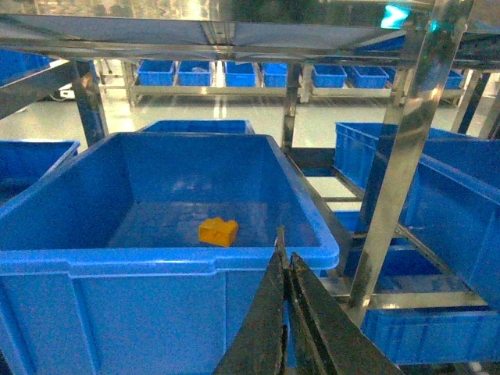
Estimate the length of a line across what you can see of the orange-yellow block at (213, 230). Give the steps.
True span: about 7.4 cm
Edges: (198, 227), (236, 235)
Apparent span = sqrt((236 - 198)^2 + (235 - 227)^2) = 39 px
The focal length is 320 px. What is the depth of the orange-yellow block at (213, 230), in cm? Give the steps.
Depth = focal length * true span / apparent span = 320 * 7.4 / 39 = 60.7 cm
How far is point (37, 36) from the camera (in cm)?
46.0
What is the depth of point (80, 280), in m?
0.276
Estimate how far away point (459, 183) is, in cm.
50.4
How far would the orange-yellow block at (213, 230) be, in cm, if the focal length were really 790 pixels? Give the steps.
Depth = focal length * true span / apparent span = 790 * 7.4 / 39 = 149.9 cm
